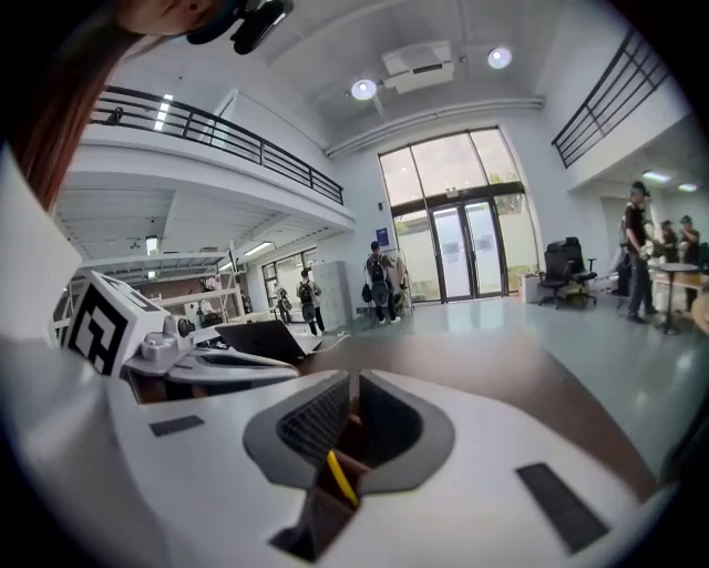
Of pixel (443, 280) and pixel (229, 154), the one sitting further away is pixel (443, 280).
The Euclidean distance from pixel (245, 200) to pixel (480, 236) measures 4.68 m.
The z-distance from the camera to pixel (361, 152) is 3.81 m.
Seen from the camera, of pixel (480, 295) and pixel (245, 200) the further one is pixel (480, 295).
